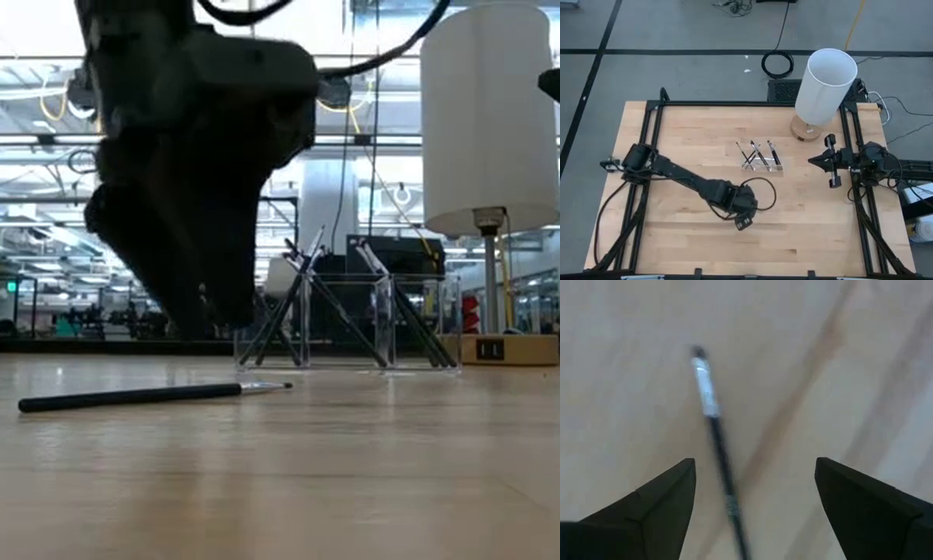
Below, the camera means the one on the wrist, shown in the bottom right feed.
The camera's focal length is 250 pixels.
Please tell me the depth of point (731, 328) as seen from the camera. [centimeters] 13.2cm.
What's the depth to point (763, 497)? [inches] 5.6in.
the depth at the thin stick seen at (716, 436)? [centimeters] 13.5cm.
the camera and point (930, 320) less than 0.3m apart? Yep.
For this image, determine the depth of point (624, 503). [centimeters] 6.4cm.
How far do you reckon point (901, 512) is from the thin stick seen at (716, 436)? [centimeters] 9.1cm.
